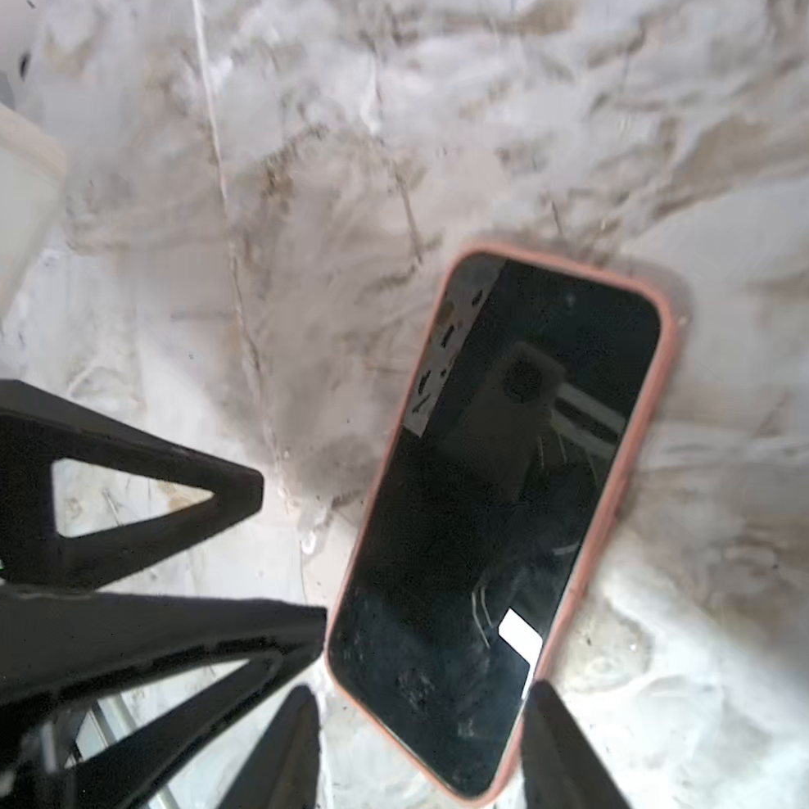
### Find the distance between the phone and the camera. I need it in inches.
6.4

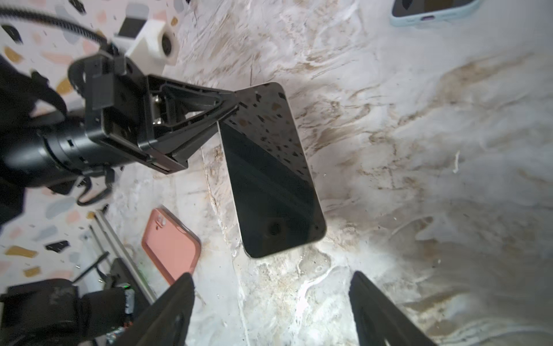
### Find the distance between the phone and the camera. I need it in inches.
6.4

